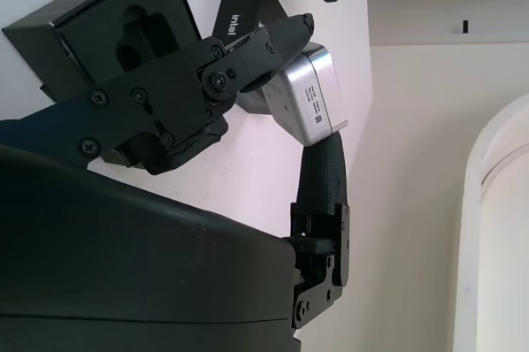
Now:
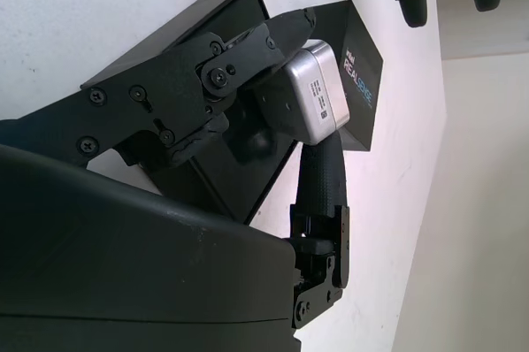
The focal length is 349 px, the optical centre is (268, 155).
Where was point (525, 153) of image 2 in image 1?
[433, 134]
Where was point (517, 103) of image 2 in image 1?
[432, 90]
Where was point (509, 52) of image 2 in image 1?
[432, 43]
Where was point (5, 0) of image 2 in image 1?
out of view
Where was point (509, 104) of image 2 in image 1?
[426, 90]
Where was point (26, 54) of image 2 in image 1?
out of view
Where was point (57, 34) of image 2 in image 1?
out of view
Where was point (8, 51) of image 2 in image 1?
out of view
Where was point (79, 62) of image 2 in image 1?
[1, 8]
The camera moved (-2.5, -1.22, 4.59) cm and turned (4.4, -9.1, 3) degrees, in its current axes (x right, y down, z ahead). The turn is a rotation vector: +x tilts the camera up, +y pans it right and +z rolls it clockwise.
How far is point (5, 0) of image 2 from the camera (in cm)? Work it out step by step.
In image 1: out of view, so can't triangulate
Depth by eye ≈ 11.8 cm
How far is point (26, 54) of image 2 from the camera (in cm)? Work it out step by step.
In image 1: out of view, so can't triangulate
Depth by eye ≈ 12.3 cm
